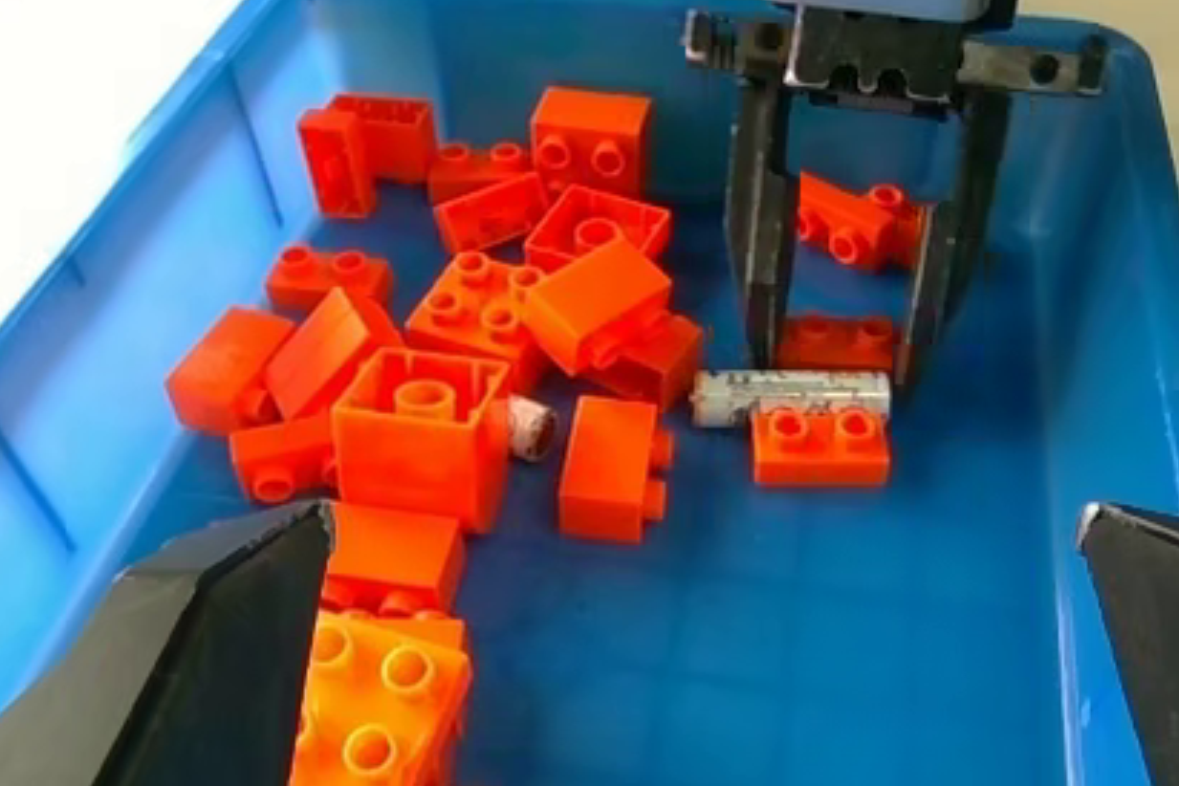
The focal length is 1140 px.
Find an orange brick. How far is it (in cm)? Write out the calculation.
Position in the image: (798, 446)
Opposite edges: (753, 447), (887, 447)
Apparent span = 887 - 753 = 134 px
True span ≈ 3.0 cm
Distance = focal length * true span / apparent span = 1140 * 3.0 / 134 = 25.5 cm
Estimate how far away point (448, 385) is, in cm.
23.8
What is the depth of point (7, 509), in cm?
21.4
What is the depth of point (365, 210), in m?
0.317
